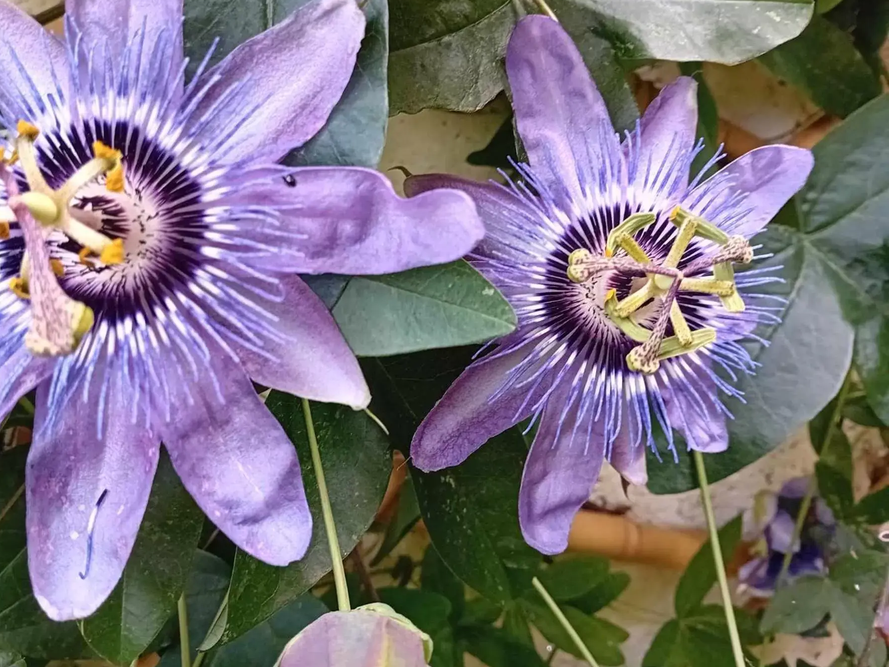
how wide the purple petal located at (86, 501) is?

The physical width of the purple petal located at (86, 501) comes out to 1.7 cm.

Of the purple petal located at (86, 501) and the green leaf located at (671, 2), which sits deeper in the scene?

Between the purple petal located at (86, 501) and the green leaf located at (671, 2), the one lying at greater depth is the green leaf.

